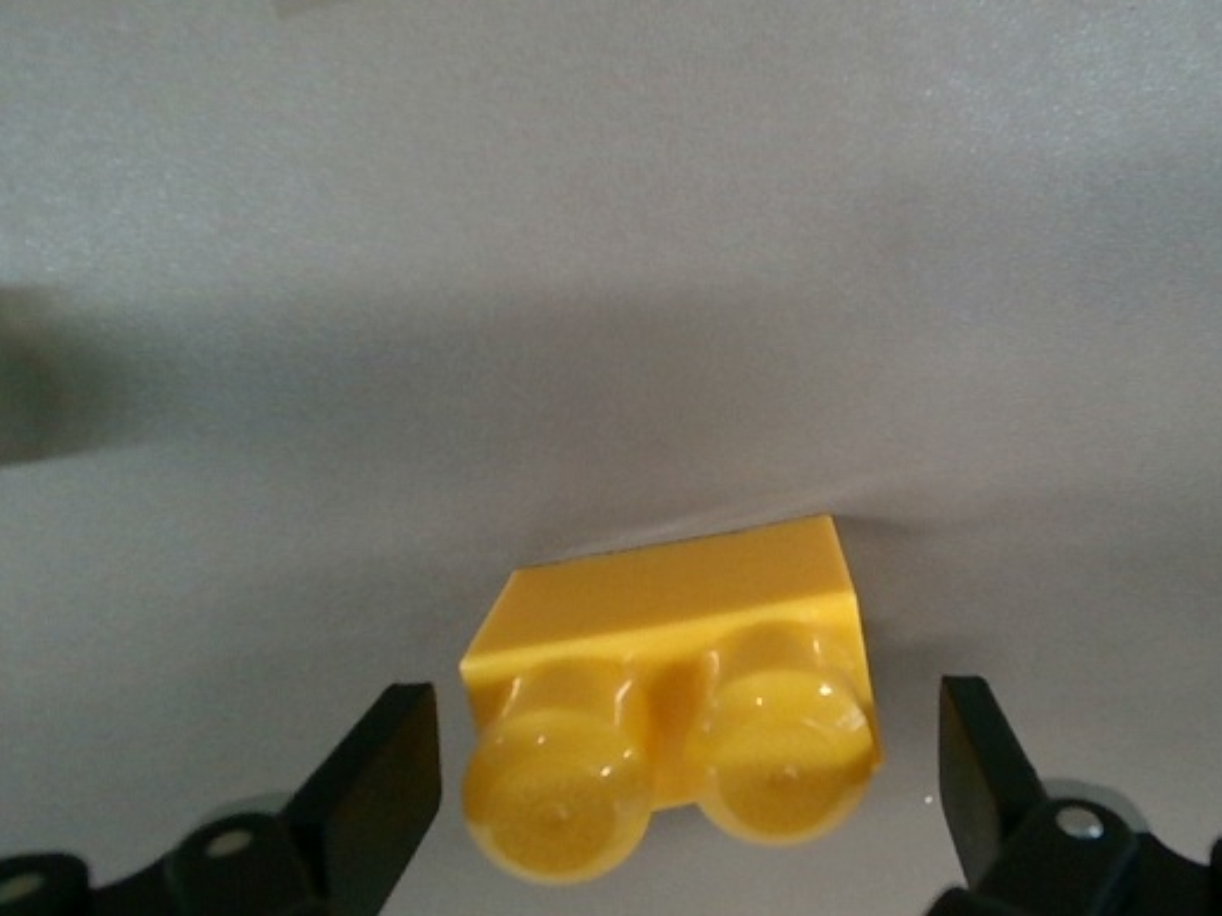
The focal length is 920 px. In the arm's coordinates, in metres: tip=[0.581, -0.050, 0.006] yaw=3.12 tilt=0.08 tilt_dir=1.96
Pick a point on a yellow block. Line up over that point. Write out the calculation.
Yellow block: pixel (675, 689)
Spot straight below the gripper: (692, 704)
Error right in the picture ≈ -0.001 m
Error up in the picture ≈ 0.015 m
Picture right, in the arm's axes = (cos(yaw), sin(yaw)) = (cos(3.12), sin(3.12)) = (-1.000, 0.022)
Picture up, in the arm's axes = (-sin(yaw), cos(yaw)) = (-0.022, -1.000)
Move = error right × picture right + error up × picture up = -0.001 × (-1.000, 0.022) + 0.015 × (-0.022, -1.000) = (0.001, -0.015) m
Target = tip + move = (0.581, -0.050) + (0.001, -0.015) = (0.582, -0.065) m
Length of the move = √(0.001² + (-0.015)²) = 0.015 m
Lined up already (within 0.02 m)? 0.015 < 0.02, so yes
